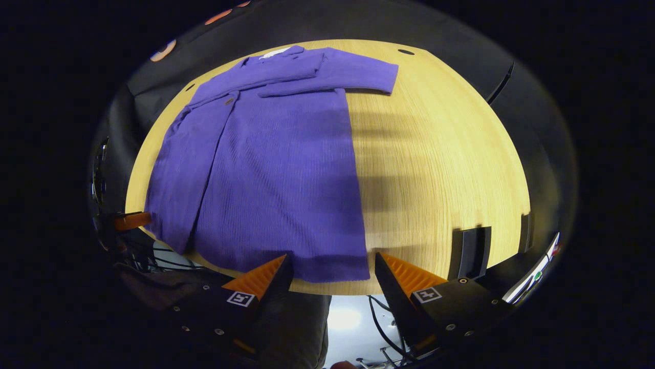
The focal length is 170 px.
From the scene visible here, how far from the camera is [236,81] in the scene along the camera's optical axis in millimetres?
238

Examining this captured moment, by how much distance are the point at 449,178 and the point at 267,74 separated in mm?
358

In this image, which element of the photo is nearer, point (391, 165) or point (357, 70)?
point (391, 165)

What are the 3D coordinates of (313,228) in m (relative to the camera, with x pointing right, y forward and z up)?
(-0.013, 0.148, -0.041)

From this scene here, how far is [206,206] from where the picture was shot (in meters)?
0.161

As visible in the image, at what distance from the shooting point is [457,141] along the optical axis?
6.49 inches

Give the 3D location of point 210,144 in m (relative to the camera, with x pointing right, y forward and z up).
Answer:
(-0.168, 0.184, 0.073)

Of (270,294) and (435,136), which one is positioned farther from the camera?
(435,136)

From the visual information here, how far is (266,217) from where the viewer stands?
0.504ft

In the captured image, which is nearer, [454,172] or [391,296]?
[391,296]

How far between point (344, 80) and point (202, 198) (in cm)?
27.9

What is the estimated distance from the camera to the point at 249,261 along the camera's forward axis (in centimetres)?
14.4

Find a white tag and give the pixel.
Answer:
(274,52)

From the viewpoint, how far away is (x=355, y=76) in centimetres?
20.9

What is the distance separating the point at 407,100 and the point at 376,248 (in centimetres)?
23.2

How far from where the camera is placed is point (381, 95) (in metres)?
0.196

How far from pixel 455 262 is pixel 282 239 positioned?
7.37 inches

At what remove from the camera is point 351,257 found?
0.460 ft
